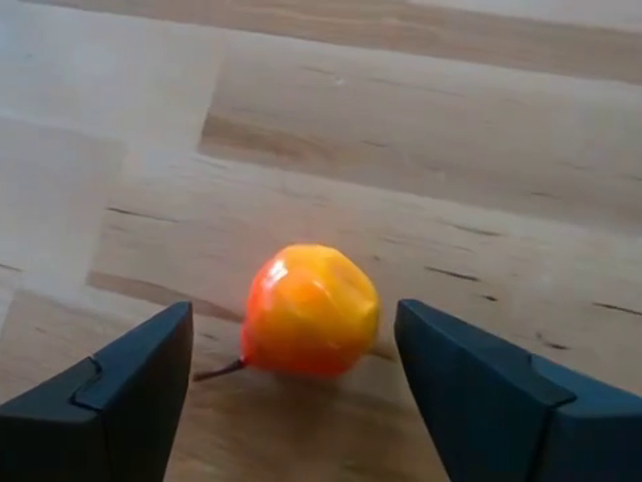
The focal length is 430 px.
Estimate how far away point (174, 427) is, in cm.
8.9
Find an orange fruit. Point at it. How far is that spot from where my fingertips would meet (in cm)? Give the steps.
Where the fingertips would meet: pixel (303, 313), depth ≈ 10.9 cm
Orange fruit: pixel (312, 311), depth ≈ 9.0 cm
Forward = object depth − fingertip depth = 9.0 − 10.9 = -1.9 cm
Right of the fingertips ≈ 0.0 cm
Down from the fingertips ≈ -0.4 cm
Total distance = √(forward² + right² + down²) = √((-1.9)² + 0.0² + (-0.4)²) = 1.9 cm
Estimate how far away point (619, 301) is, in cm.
11.0
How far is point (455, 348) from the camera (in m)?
0.079
